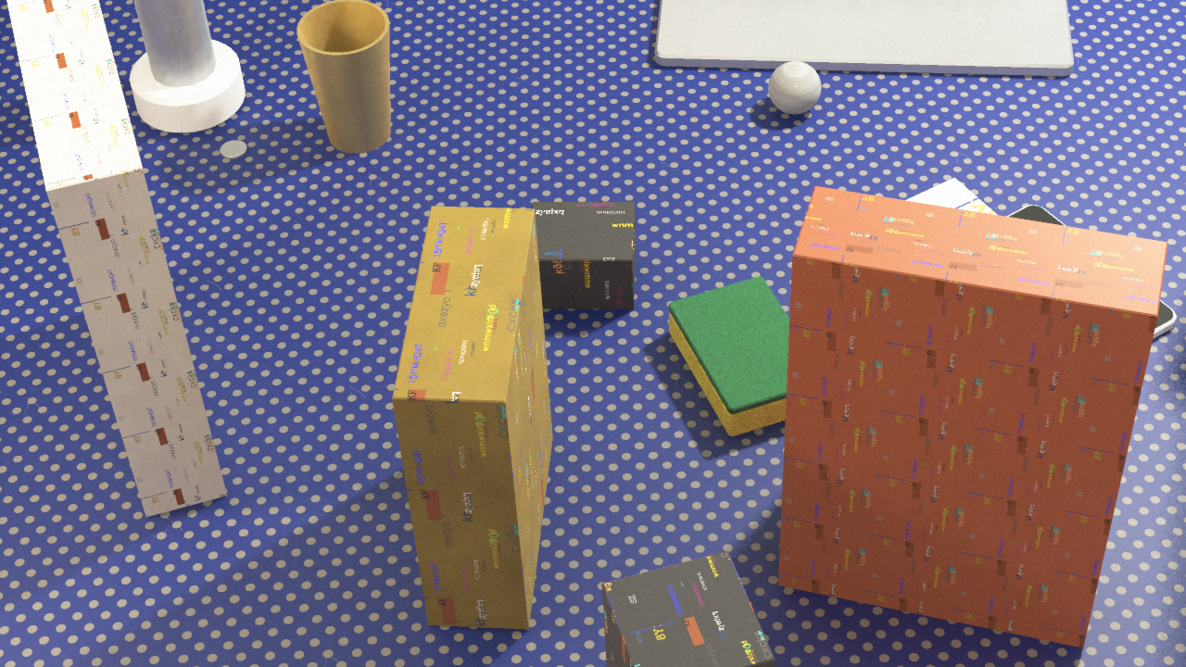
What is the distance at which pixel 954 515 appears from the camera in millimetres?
1177

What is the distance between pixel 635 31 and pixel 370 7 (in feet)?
0.803

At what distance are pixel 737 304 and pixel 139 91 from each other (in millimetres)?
522

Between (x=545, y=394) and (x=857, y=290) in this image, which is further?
(x=545, y=394)

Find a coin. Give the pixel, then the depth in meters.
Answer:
[233, 149], 1.589 meters

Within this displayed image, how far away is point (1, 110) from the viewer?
1.638 metres

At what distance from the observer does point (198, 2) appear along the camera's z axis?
155.8 centimetres

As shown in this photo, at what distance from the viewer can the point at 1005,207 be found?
4.954 ft

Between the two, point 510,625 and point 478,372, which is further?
point 510,625

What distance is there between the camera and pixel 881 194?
1.526 meters

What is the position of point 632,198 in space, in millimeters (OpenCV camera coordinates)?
(30, -102, 1533)

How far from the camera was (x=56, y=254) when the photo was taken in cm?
151.4

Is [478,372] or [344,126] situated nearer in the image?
[478,372]

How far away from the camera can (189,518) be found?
4.359 ft

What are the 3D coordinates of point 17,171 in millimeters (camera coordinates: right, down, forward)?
(-450, -126, 1583)

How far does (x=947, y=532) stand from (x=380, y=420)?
0.407m

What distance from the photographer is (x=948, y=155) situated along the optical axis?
5.098 feet

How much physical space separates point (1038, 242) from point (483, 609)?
411 mm
